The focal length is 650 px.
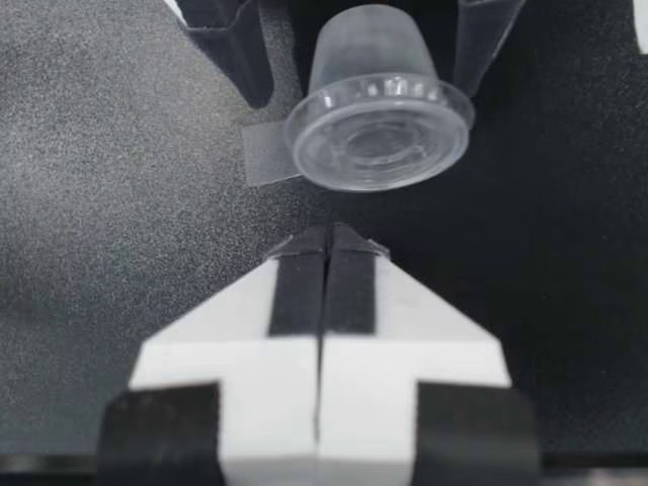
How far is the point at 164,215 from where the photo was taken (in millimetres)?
197

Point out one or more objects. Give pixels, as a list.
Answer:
- cup (377, 128)

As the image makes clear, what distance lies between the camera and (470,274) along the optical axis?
0.571 ft

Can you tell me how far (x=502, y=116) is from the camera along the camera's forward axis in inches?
6.79

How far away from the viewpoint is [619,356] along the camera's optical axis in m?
0.166

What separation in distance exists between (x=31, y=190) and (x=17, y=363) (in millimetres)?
57

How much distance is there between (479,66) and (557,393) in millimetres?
86

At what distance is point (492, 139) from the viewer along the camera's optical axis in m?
0.173

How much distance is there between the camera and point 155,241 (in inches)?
7.77

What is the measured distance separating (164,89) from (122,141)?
0.069ft

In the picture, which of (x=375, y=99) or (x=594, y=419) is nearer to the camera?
(x=375, y=99)

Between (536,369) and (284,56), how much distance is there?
11.2 cm

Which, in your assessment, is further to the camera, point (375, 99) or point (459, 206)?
point (459, 206)

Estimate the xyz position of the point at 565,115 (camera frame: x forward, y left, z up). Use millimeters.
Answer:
(169, -64, 36)

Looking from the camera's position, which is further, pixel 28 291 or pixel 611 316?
pixel 28 291

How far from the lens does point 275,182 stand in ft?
0.615

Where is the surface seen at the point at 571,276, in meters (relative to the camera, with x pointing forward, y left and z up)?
(0.168, -0.065, -0.006)

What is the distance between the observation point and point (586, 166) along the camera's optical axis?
0.549 ft
